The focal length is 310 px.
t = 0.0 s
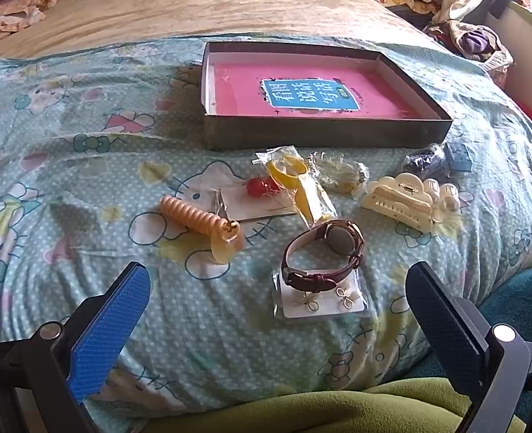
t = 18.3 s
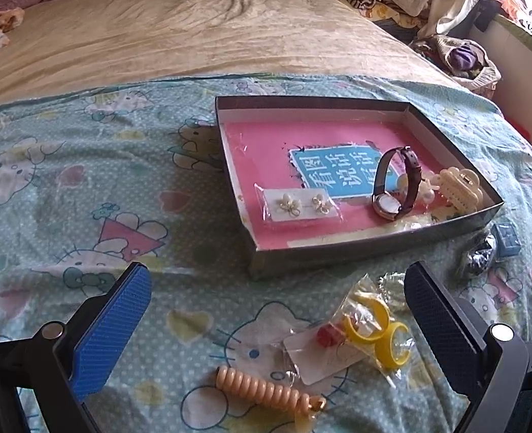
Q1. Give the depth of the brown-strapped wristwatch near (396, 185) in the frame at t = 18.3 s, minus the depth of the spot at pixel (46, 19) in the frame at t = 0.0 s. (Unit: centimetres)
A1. -30.4 cm

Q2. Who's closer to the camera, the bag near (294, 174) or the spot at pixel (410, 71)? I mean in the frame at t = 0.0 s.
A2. the bag near (294, 174)

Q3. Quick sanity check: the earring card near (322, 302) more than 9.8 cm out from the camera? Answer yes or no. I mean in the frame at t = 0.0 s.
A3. yes

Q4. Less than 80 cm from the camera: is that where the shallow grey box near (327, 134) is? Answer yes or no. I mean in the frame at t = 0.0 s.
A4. yes

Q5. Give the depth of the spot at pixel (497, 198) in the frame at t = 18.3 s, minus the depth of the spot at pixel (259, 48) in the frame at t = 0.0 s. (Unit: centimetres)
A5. -14.0 cm

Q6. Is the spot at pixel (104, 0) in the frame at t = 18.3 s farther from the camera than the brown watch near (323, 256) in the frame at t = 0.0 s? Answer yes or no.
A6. yes

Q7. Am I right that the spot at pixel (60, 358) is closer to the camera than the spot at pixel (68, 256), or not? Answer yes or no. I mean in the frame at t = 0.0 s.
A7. yes

